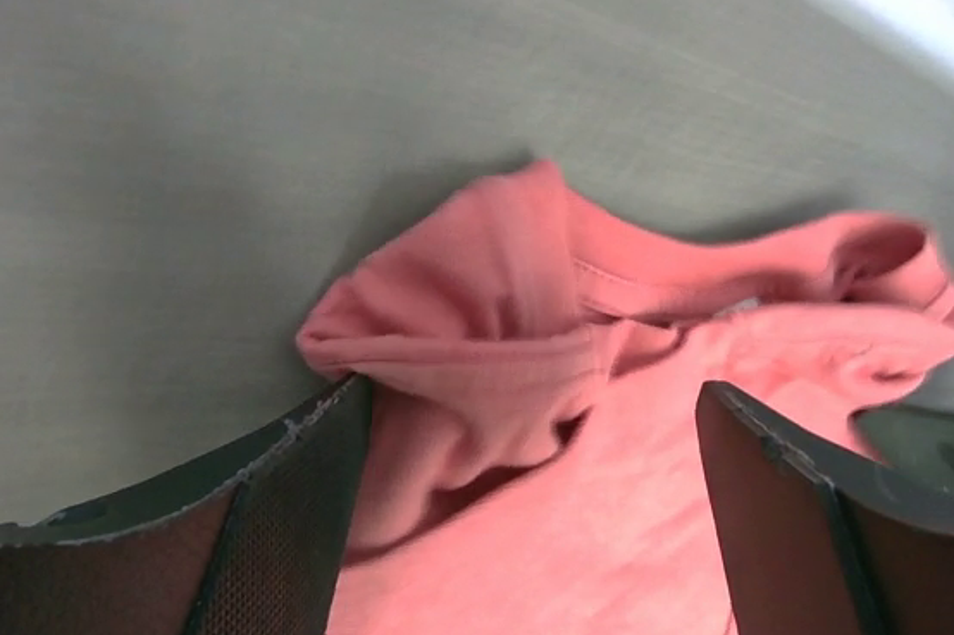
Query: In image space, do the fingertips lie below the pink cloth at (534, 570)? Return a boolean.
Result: false
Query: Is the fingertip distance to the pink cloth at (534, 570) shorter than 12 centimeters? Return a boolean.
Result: true
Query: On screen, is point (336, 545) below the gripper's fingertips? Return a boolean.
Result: true
